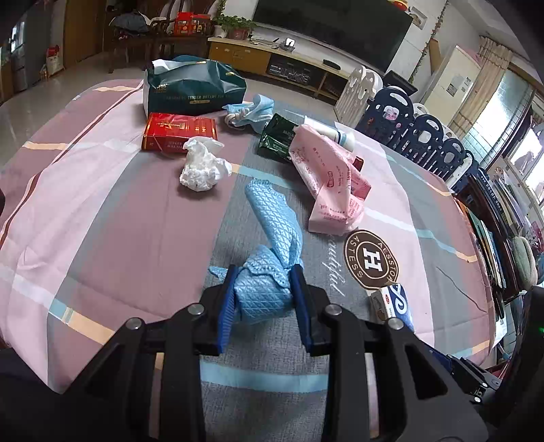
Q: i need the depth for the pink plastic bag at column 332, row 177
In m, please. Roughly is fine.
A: 0.22 m.
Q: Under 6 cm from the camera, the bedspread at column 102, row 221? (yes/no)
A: No.
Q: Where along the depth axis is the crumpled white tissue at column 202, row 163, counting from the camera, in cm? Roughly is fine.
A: 19 cm.
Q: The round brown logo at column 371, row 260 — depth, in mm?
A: 214 mm.
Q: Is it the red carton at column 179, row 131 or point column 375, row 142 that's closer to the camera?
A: The red carton at column 179, row 131.
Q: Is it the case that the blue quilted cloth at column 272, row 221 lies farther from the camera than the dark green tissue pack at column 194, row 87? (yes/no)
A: No.
